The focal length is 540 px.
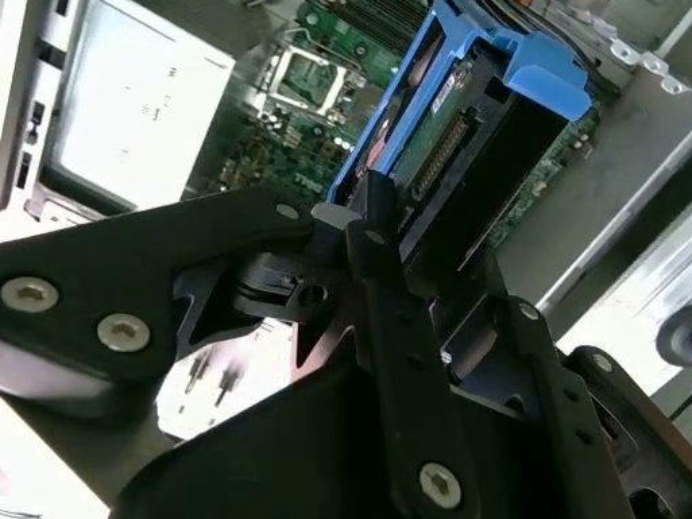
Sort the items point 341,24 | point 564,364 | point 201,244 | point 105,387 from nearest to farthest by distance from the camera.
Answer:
1. point 105,387
2. point 201,244
3. point 564,364
4. point 341,24

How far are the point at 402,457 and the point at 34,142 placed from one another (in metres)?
0.326

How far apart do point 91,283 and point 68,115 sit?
0.286m

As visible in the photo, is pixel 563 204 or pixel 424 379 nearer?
pixel 424 379

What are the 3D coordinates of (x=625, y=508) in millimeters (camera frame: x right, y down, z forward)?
(39, 35, 72)

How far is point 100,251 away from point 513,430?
0.070 meters

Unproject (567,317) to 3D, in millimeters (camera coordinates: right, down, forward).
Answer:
(143, 37, 335)

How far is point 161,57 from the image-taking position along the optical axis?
0.295 meters

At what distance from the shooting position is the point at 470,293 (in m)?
0.131

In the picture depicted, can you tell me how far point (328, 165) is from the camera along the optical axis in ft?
1.526

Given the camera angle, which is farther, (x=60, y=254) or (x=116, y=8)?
(x=116, y=8)

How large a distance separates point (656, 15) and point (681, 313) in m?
0.296

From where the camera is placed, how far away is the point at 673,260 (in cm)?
50.0

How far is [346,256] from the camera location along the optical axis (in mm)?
112

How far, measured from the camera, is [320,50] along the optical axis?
0.415 meters

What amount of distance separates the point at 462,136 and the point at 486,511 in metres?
0.086

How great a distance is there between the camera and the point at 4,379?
0.217 feet

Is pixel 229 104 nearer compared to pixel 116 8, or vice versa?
pixel 116 8

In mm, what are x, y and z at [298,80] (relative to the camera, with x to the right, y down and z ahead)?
(-37, -144, 431)

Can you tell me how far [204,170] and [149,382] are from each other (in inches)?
13.18

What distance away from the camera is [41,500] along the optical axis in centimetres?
7.0

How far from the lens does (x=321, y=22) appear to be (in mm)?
408

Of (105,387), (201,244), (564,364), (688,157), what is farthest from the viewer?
(688,157)
